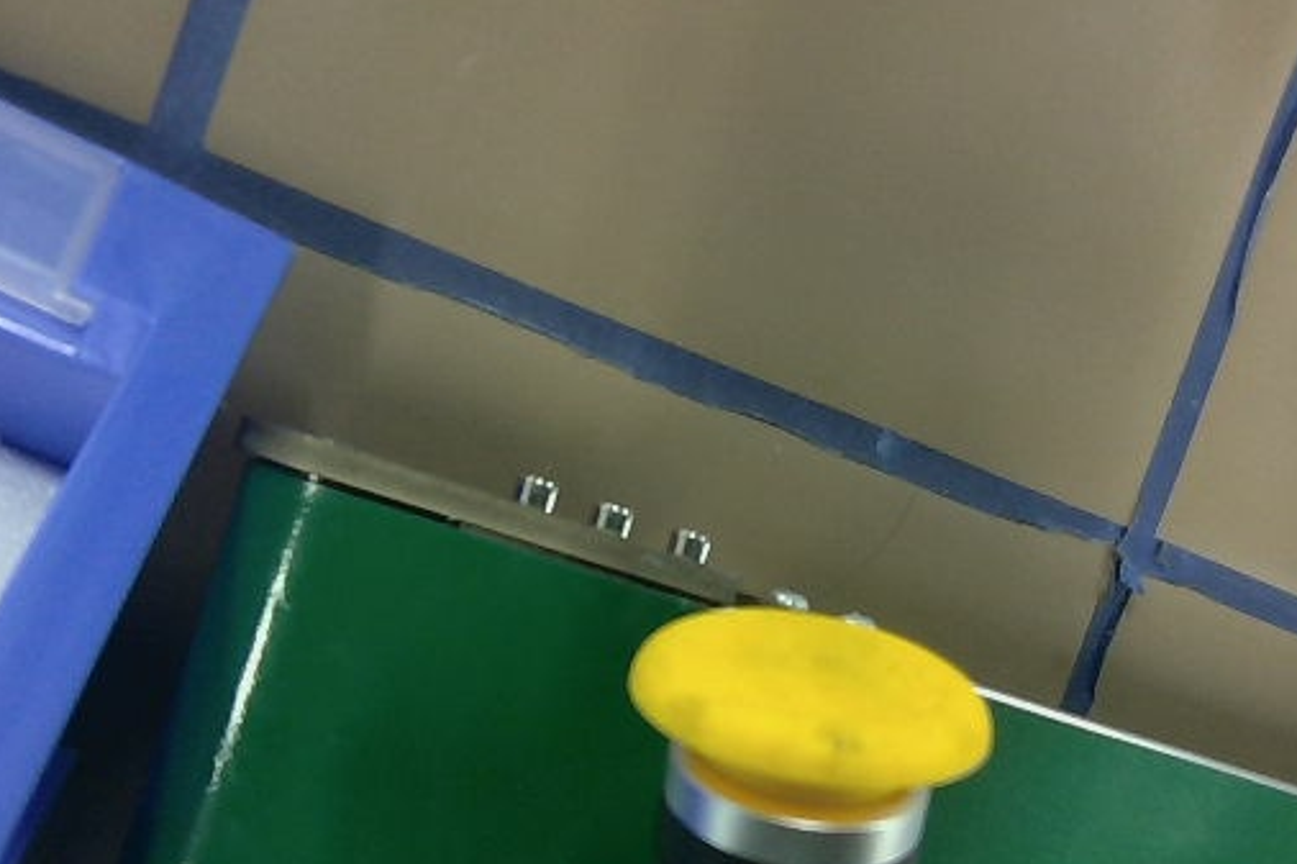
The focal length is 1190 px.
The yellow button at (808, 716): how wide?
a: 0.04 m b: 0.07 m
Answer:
a
